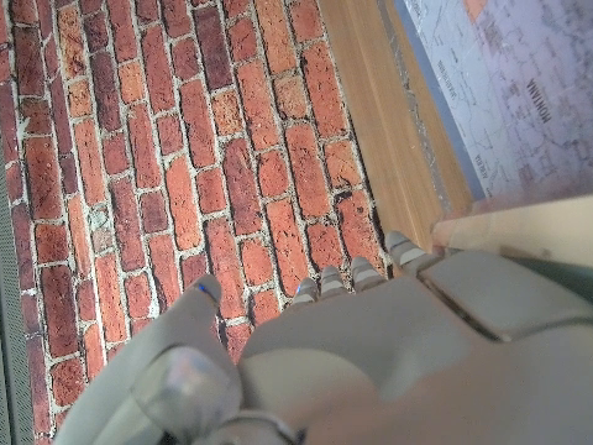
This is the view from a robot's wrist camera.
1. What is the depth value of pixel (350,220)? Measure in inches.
21.0 inches
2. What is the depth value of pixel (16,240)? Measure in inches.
23.7 inches
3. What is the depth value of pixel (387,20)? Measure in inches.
11.1 inches
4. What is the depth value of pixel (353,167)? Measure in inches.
21.4 inches
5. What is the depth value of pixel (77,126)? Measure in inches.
24.8 inches
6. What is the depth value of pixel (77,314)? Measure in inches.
23.6 inches
